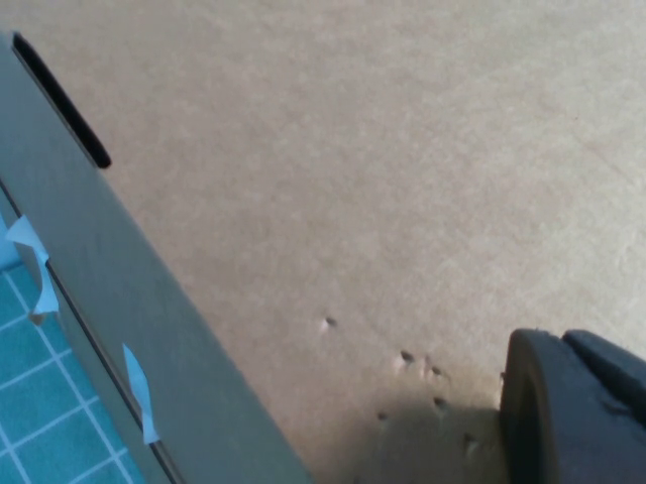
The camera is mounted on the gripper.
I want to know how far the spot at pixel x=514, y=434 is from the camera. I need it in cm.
10.9 cm.
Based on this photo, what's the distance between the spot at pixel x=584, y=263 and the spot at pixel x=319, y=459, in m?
0.080 m.
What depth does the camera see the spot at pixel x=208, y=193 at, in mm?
139 mm.
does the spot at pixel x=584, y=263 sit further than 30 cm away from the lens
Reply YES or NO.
NO.
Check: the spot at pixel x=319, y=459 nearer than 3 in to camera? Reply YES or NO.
NO.
